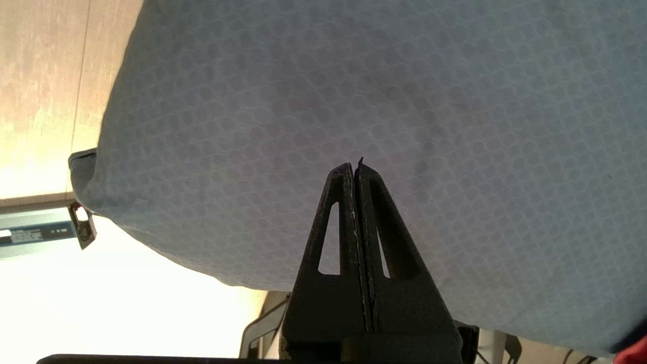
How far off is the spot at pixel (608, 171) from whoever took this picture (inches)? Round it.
About 6 inches
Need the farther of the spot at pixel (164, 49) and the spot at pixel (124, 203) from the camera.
The spot at pixel (124, 203)
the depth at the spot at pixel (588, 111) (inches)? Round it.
About 6 inches
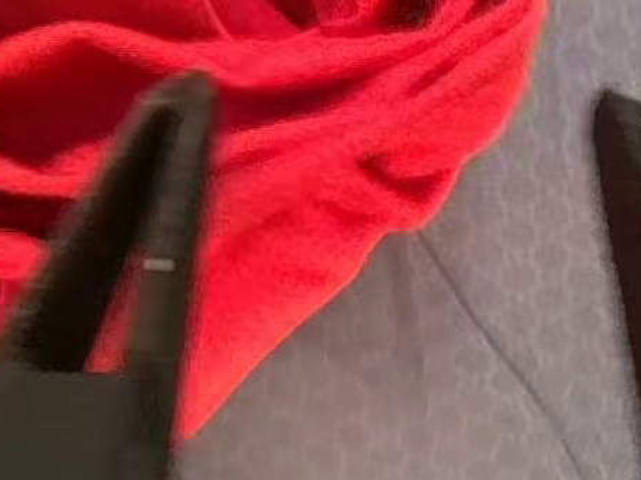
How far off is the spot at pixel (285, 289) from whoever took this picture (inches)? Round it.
About 6 inches
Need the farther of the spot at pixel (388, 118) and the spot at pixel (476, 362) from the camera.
The spot at pixel (476, 362)
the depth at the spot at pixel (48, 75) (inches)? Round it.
About 5 inches
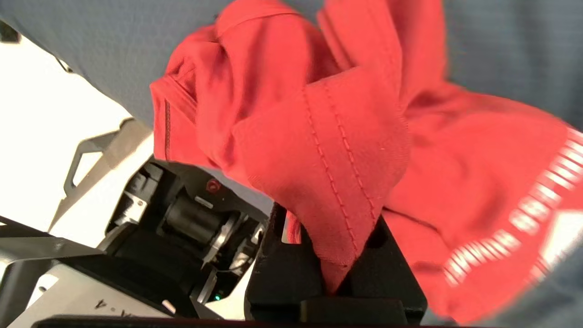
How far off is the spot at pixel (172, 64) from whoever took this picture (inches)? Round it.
About 8 inches
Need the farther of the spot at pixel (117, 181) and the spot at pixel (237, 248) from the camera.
The spot at pixel (237, 248)
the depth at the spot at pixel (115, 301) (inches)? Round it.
About 14 inches
